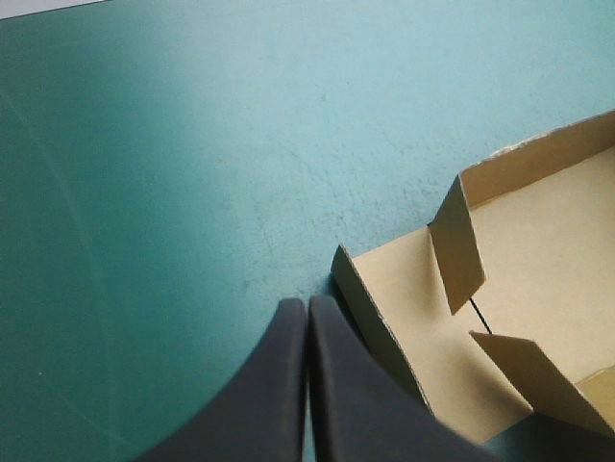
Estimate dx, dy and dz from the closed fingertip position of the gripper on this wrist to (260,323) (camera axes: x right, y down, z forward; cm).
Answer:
(-3.9, 7.2, 30.0)

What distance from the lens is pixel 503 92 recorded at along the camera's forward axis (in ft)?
1.762

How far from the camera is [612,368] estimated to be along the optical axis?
0.403 meters

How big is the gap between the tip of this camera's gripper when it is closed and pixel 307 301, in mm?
313

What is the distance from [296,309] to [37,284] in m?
0.391

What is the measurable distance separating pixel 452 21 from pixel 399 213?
0.867 feet

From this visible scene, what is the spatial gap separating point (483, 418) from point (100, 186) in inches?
15.68

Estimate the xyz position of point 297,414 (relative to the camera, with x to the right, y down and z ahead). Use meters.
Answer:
(-0.001, 0.031, 0.073)

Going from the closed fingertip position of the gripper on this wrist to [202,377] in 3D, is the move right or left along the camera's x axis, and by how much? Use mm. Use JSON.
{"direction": "left", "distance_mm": 86}

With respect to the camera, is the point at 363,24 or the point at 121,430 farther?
the point at 363,24

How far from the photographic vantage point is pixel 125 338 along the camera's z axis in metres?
0.408

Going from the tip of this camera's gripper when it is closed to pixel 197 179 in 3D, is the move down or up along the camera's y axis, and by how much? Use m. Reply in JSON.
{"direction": "up", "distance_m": 0.059}

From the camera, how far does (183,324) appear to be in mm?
415

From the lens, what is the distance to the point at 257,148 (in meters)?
0.488

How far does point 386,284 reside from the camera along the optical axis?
0.435 meters

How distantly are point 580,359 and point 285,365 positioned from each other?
416mm

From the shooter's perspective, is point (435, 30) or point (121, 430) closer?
point (121, 430)

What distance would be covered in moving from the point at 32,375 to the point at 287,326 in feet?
1.251

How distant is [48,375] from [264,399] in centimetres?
39.2

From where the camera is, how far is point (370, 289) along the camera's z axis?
433mm

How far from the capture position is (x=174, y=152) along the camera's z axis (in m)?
0.479

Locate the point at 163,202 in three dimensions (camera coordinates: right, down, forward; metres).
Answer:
(-0.134, -0.004, 0.458)

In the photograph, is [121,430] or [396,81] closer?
[121,430]

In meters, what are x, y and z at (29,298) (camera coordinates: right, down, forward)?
(-0.237, 0.079, 0.415)

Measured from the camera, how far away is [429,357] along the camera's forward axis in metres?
0.409
